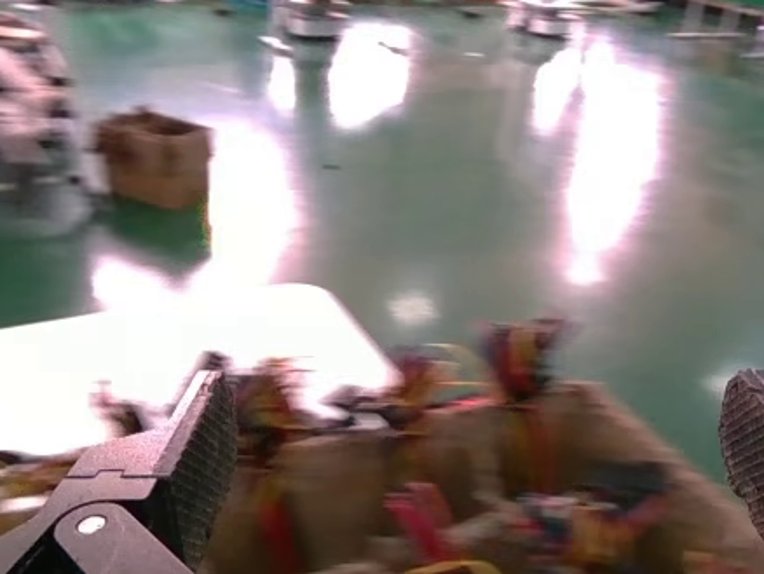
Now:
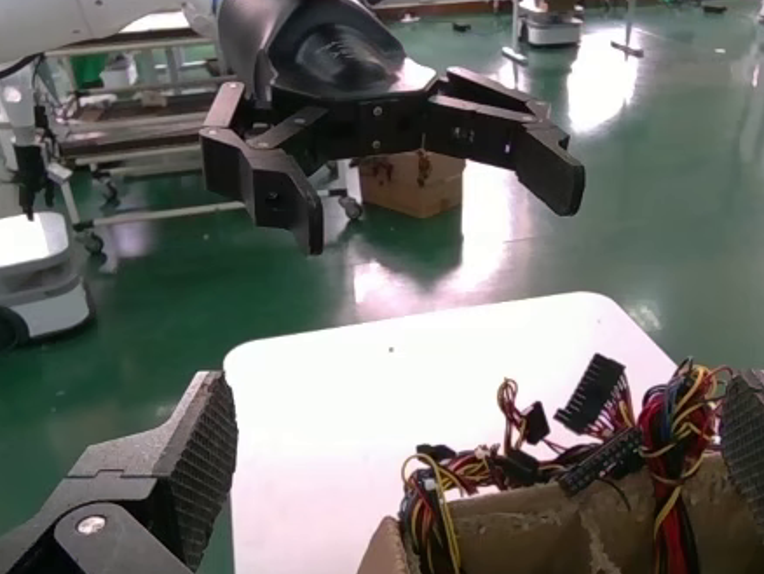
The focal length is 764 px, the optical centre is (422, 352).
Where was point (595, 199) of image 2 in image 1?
[355, 193]
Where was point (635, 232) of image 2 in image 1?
[388, 226]
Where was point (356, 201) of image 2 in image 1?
[97, 189]
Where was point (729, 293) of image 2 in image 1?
[472, 284]
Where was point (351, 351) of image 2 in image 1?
[34, 350]
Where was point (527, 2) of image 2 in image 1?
out of view
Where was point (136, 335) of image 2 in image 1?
out of view
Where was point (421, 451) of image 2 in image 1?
out of view
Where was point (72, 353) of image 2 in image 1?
out of view
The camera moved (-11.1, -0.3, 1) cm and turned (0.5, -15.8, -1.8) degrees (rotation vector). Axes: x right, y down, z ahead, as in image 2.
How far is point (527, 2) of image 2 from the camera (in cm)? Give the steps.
Same point in image 1: out of view, so can't triangulate
Depth ≈ 551.0 cm
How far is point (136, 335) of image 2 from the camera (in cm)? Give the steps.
Same point in image 1: out of view, so can't triangulate
Depth ≈ 235.4 cm
